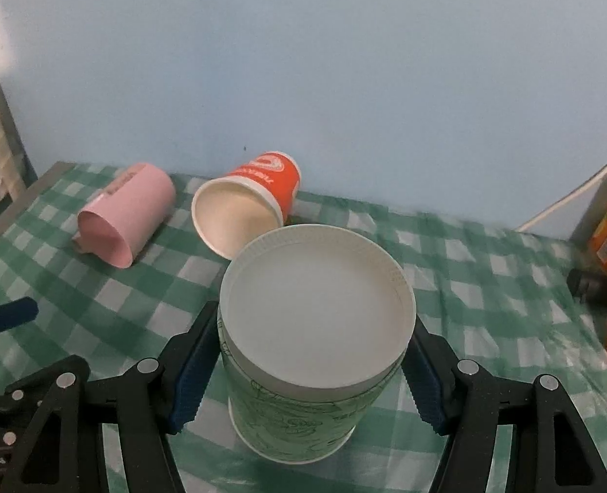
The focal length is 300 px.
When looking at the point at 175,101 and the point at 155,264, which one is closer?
the point at 155,264

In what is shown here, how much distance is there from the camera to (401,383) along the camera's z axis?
201 mm

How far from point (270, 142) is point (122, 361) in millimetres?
269

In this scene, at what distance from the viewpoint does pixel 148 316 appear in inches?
9.04

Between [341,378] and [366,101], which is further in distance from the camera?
[366,101]

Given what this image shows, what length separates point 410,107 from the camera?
0.26m

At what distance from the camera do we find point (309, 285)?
9.6cm

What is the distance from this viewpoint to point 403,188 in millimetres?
330

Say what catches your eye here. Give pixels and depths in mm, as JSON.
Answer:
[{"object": "green-patterned paper cup", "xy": [293, 411], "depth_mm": 86}, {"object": "checked tablecloth", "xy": [490, 285], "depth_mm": 265}]

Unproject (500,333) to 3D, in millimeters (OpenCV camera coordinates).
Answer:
(180, 83, 224)

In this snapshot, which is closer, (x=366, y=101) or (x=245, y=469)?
(x=245, y=469)

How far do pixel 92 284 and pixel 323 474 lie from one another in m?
0.26

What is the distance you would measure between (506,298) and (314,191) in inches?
9.88

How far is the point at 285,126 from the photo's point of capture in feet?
1.01

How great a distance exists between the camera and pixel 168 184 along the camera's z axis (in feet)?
0.94

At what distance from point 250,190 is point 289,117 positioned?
0.370ft

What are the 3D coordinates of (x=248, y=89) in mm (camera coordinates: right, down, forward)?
(-59, -165, 283)

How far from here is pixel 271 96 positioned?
11.20 inches
